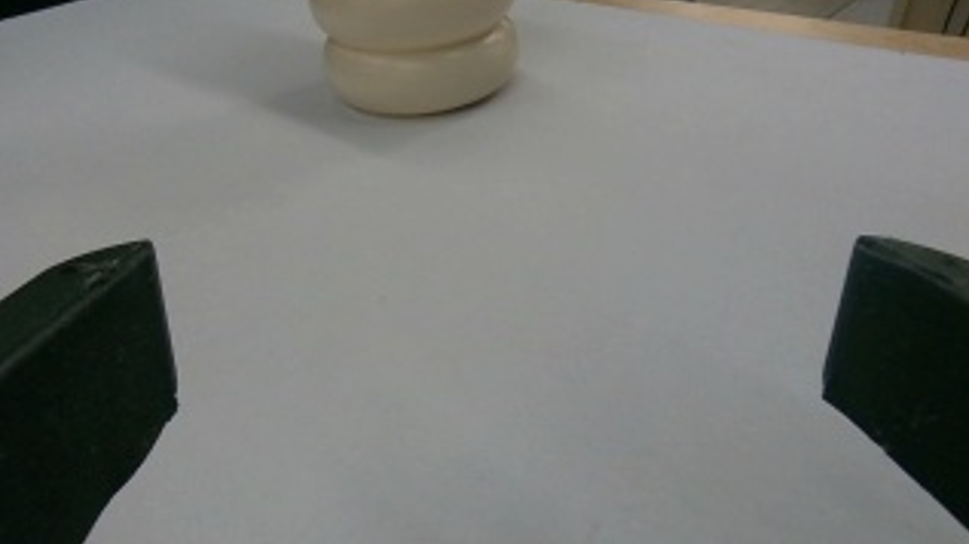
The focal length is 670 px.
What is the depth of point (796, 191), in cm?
24.9
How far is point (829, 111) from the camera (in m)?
0.298
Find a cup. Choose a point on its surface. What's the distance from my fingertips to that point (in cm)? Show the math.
Where the fingertips would meet: pixel (503, 313), depth ~ 11.2 cm
Cup: pixel (417, 13), depth ~ 29.5 cm
Forward = object depth - fingertip depth = 29.5 - 11.2 = 18.3 cm
Right of the fingertips ~ -2.4 cm
Down from the fingertips ~ -12.2 cm
Straight-line distance = sqrt(forward**2 + right**2 + down**2) = sqrt(18.3**2 + (-2.4)**2 + (-12.2)**2) = 22.1 cm
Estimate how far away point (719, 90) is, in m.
0.327
